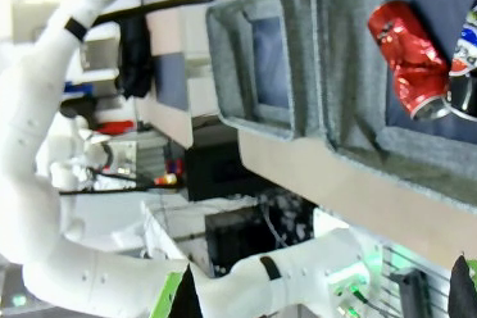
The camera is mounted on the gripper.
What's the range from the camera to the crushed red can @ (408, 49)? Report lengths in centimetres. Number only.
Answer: 45.8
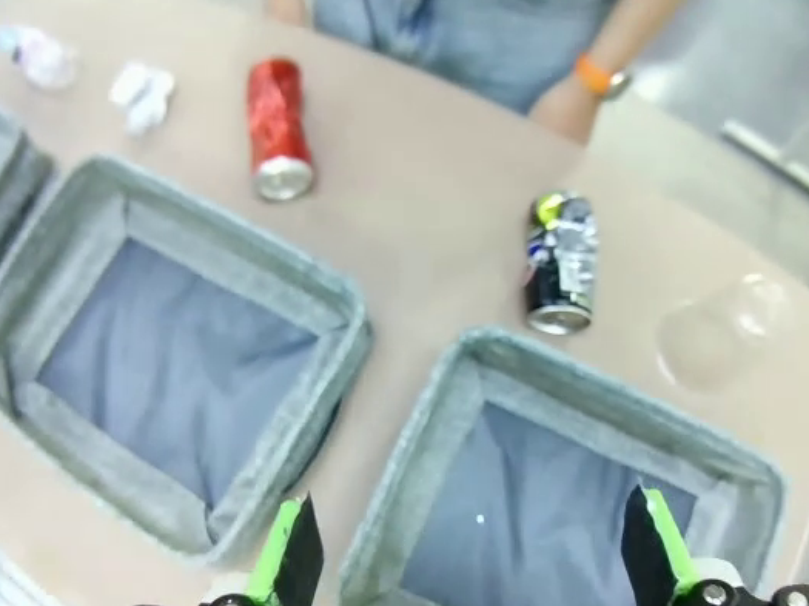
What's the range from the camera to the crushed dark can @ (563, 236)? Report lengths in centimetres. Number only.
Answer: 44.3
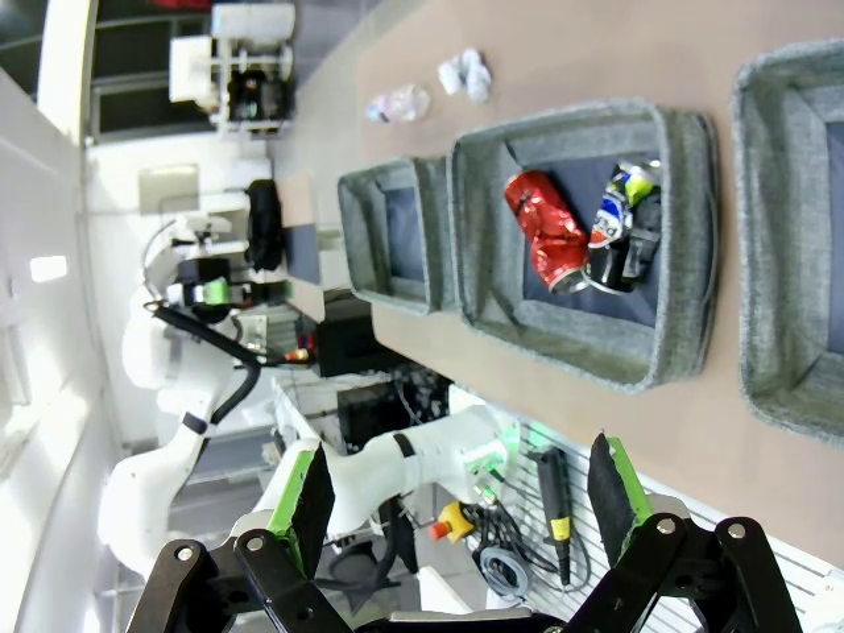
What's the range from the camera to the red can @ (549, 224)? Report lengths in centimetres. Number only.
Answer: 45.8
